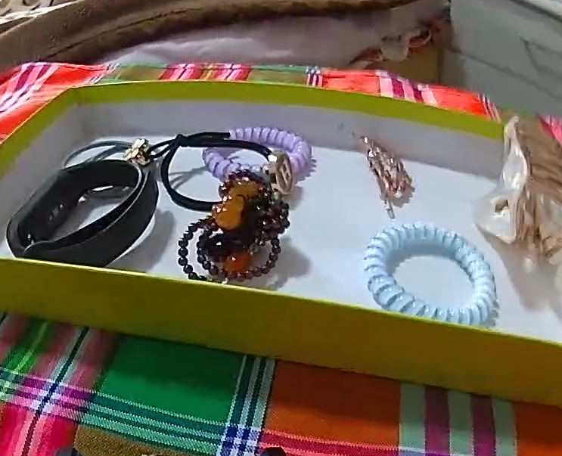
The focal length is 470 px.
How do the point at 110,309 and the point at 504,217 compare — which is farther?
the point at 504,217

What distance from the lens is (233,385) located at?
0.135m

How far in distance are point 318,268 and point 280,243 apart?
0.018 m

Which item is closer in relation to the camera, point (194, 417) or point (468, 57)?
point (194, 417)

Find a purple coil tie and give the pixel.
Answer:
[299, 153]

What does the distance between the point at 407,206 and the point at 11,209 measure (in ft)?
0.610

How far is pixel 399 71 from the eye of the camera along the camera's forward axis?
31.82 inches

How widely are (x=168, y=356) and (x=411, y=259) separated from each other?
0.102 meters

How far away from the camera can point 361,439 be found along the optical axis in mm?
124

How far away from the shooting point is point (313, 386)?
5.40 inches

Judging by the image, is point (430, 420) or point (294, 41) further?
point (294, 41)

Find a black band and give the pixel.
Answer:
[87,215]

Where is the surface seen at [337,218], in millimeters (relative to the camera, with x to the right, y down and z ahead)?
(24, -5, 200)

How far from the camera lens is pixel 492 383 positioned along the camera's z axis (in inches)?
5.16

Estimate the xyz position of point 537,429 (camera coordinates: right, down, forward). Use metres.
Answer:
(0.090, 0.059, 0.130)

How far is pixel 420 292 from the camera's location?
0.168 m

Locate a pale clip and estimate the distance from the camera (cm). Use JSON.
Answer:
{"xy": [537, 200], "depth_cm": 15.6}

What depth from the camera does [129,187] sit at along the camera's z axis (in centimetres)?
20.9

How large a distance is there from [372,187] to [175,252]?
101mm

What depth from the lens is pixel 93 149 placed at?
247 millimetres

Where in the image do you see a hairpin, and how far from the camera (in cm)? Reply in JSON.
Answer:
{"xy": [389, 178], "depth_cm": 22.5}

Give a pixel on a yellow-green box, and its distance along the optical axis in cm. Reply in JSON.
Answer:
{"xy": [246, 336], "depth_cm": 13.5}

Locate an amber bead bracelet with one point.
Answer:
[238,231]
